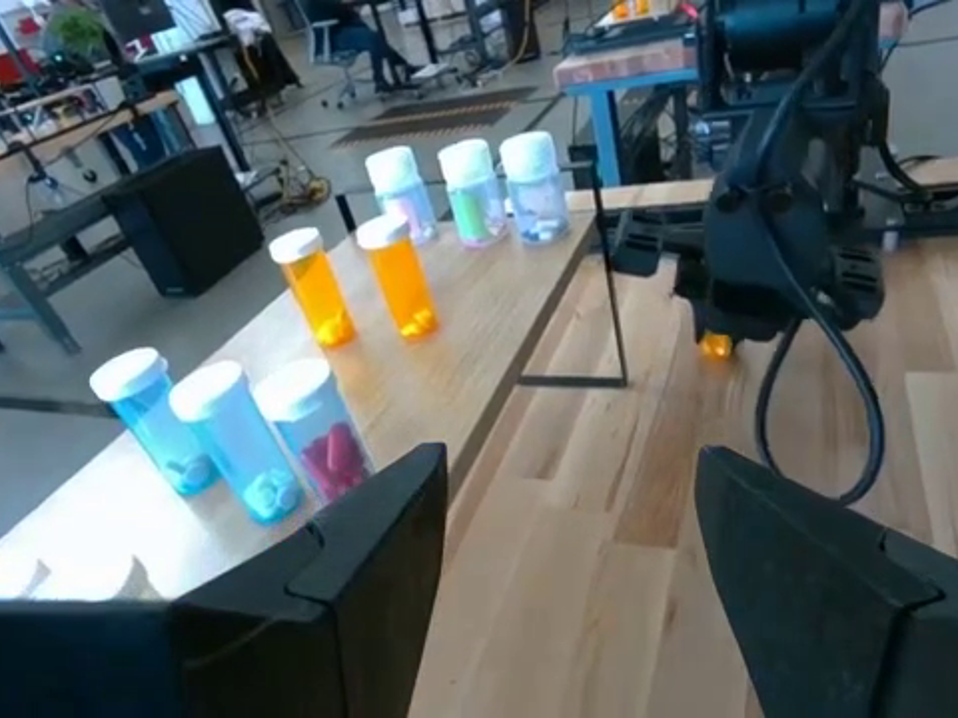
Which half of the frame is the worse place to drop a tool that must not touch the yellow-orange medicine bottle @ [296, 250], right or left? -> left
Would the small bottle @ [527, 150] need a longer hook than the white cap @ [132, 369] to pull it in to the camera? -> yes
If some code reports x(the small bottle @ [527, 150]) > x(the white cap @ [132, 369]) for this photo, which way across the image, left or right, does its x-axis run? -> right
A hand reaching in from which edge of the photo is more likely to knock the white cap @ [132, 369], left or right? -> left
